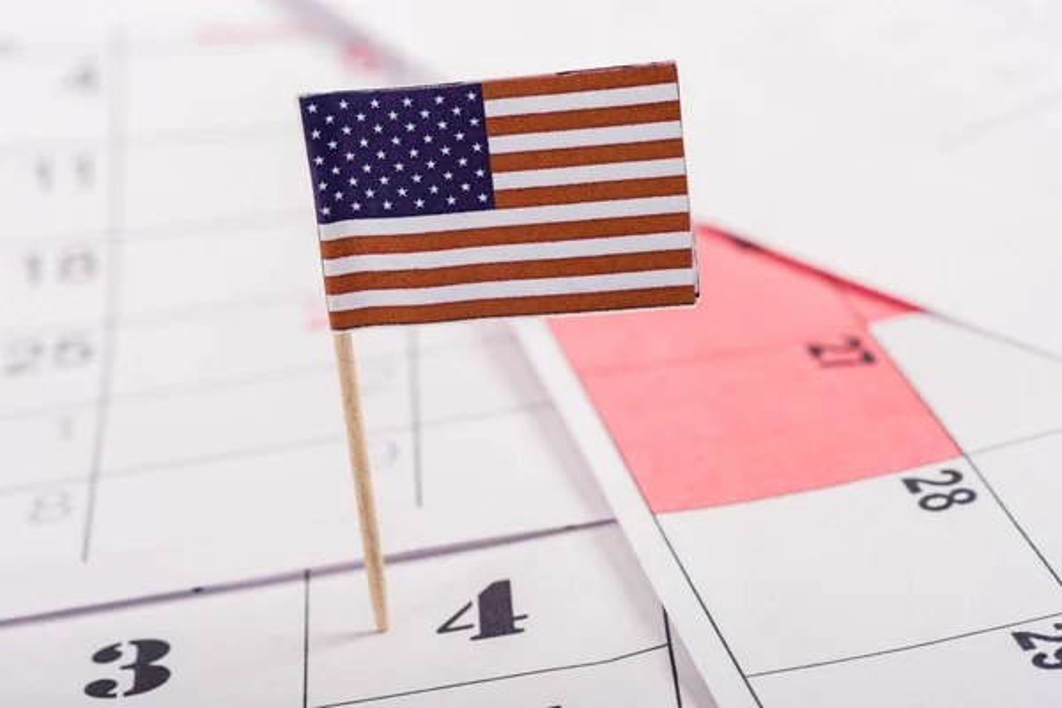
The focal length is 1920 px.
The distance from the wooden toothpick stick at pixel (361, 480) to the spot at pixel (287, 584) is 18 mm.
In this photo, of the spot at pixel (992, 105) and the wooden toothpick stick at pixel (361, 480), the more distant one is the spot at pixel (992, 105).
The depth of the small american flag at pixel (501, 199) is 176 mm.
